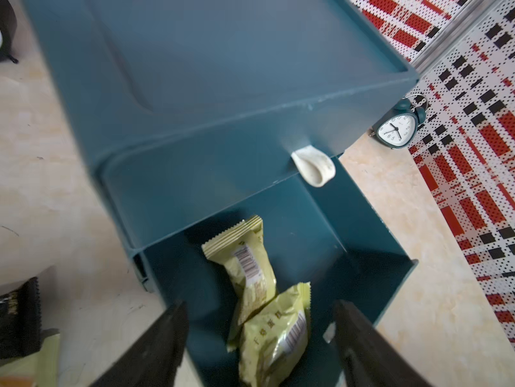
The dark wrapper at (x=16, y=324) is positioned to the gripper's left.
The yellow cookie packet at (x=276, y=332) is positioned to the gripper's right.
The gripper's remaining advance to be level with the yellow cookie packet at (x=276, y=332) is 3 centimetres.
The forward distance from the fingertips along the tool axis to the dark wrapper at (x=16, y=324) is 4 centimetres.
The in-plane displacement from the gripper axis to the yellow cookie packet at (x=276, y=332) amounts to 1 centimetre right and 6 centimetres down.
